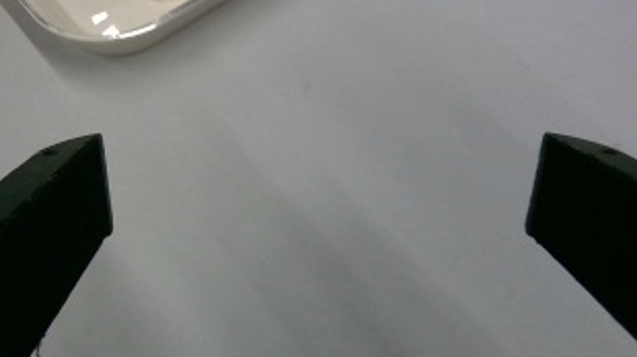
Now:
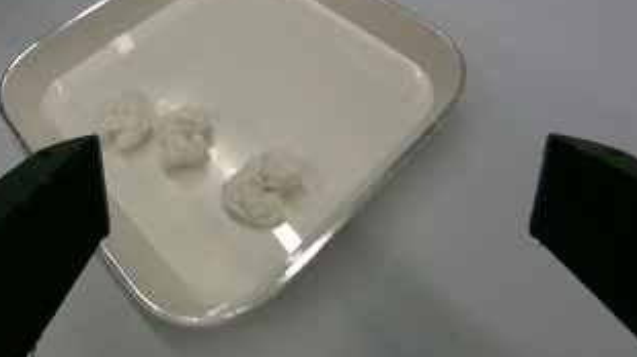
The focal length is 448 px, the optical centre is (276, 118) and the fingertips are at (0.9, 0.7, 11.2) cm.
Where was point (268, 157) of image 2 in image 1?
out of view
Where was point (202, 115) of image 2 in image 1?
out of view
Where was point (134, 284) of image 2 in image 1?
[34, 10]
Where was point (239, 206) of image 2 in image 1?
out of view
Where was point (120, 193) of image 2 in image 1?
out of view
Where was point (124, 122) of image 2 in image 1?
out of view
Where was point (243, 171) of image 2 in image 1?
out of view
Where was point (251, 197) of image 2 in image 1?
out of view
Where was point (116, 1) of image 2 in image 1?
out of view
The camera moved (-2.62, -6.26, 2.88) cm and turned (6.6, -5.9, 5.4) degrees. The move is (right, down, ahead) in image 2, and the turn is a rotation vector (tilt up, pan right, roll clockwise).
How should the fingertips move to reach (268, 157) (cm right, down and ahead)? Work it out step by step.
Match in image 1: out of view, so can't triangulate
Estimated depth ≈ 16.5 cm
Right of the camera = (x - centre x) · depth / focal length = (268 - 276) · 16.5 / 448 = -0.3 cm
Down from the camera = (y - centre y) · depth / focal length = (157 - 118) · 16.5 / 448 = 1.4 cm
Offset = (right, down, depth) - fingertips = (-0.3, 1.4, 16.5) - (0.9, 0.7, 11.2) = (-1.2, 0.7, 5.3) cm
Between the fingers? no
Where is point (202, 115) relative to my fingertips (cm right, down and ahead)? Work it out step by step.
Match in image 1: out of view, so can't triangulate
Estimated depth ≈ 17.8 cm
Right of the camera = (x - centre x) · depth / focal length = (202 - 276) · 17.8 / 448 = -2.9 cm
Down from the camera = (y - centre y) · depth / focal length = (115 - 118) · 17.8 / 448 = -0.1 cm
Offset = (right, down, depth) - fingertips = (-2.9, -0.1, 17.8) - (0.9, 0.7, 11.2) = (-3.8, -0.8, 6.6) cm
Between the fingers? no
